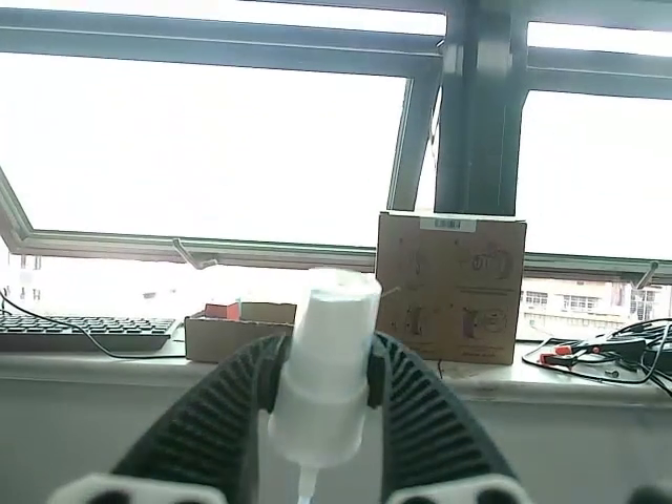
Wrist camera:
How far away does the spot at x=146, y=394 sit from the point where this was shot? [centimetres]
56.4 centimetres
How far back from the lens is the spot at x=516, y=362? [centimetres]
61.0 centimetres
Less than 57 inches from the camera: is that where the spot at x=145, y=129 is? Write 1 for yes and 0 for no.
1
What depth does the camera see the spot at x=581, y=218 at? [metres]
0.948 metres
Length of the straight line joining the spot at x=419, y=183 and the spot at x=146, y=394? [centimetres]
61.8 centimetres
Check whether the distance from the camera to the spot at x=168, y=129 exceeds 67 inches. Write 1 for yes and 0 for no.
0
